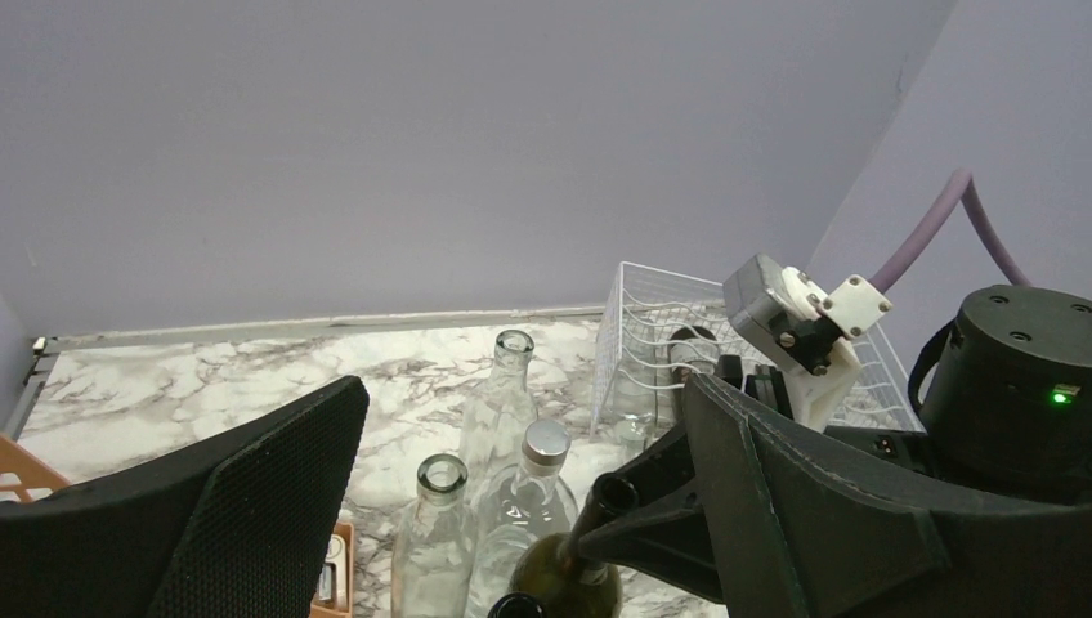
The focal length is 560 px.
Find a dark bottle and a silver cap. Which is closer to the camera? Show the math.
Dark bottle: at (574, 585), depth ≈ 33.2 cm
Silver cap: at (547, 443), depth ≈ 39.1 cm
Compare the depths: 33.2 < 39.1
Closer: dark bottle
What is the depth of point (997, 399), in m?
0.206
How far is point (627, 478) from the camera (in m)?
0.312
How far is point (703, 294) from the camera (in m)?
0.998
